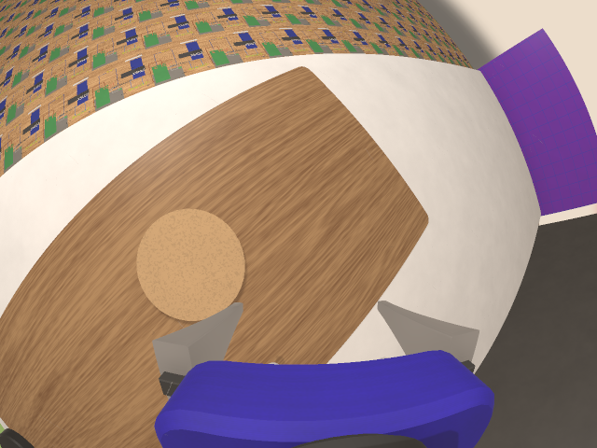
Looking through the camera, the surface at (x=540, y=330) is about 322 mm away.
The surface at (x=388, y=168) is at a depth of 300 mm.
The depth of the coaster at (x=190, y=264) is 194 mm.
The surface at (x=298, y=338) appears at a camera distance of 221 mm.
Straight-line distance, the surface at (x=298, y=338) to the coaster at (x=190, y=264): 127 mm.
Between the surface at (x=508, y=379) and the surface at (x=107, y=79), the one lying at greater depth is the surface at (x=107, y=79).
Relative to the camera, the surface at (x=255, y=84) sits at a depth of 251 mm.
